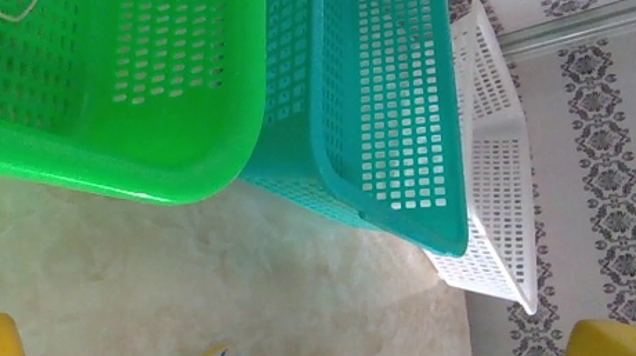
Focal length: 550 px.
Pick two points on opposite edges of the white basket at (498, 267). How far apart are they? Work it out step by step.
Real size ≈ 35.0 cm
Edge pixels: (471, 11), (482, 293)
Apparent size = √((482 - 471)² + (293 - 11)²) = 282 px
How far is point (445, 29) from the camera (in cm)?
55.7
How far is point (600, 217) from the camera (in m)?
0.767
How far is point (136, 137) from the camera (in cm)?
27.5
